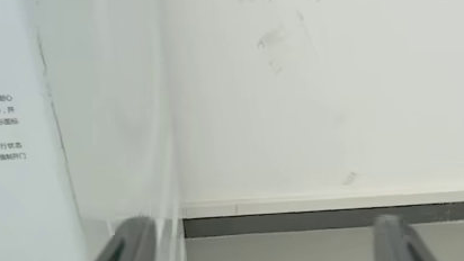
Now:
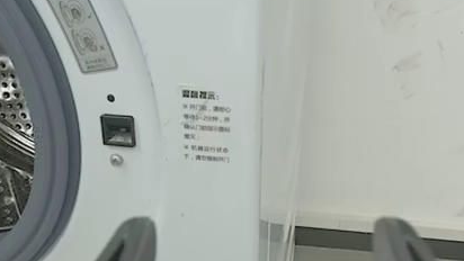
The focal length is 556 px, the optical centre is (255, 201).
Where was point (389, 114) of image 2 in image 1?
[260, 91]
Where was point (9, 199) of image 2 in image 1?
out of view
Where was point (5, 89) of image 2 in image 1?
out of view
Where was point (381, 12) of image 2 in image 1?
out of view
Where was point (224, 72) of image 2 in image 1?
out of view
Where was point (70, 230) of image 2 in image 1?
out of view
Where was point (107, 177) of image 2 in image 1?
out of view
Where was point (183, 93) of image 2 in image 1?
out of view
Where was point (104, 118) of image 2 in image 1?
out of view
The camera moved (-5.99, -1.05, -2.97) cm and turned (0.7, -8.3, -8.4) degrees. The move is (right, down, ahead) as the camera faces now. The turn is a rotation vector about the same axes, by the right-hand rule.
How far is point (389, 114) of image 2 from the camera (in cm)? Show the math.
Same point in image 1: (260, 91)
Lens distortion: small
With the camera's turn undone = (260, 91) rotated by (-0.7, 8.3, 8.4) degrees = (357, 104)
Parallax in x = 357 − 389 = -32 px
Pixels from centre = 357 − 255 = 102 px
Depth = (focal length × move right − pixels from centre × move ahead) ÷ parallax = (556 × (-5.99) − 102 × (-2.97)) ÷ (-32) = (-3330.44 − (-302.94)) ÷ (-32) = -3027.5 ÷ (-32) = 94.6 cm
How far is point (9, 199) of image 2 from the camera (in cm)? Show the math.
Same point in image 1: out of view, so can't triangulate
Depth by eye ≈ 76.5 cm
